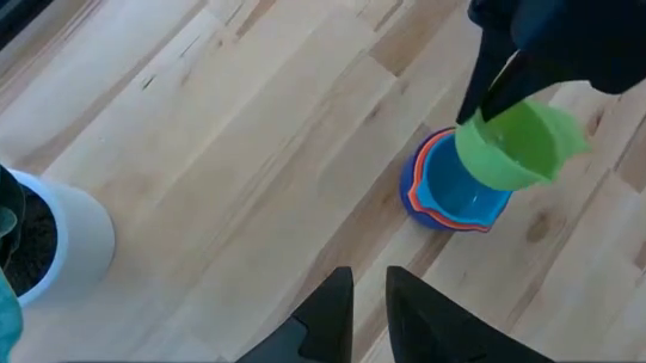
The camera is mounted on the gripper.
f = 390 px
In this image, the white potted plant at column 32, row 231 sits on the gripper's left.
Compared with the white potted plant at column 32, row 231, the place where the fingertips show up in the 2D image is lower.
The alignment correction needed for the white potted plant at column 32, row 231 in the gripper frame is 21.4 cm left and 4.0 cm down.
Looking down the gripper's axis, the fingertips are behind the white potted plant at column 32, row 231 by 14.0 cm.
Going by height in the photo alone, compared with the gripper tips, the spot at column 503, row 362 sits lower.
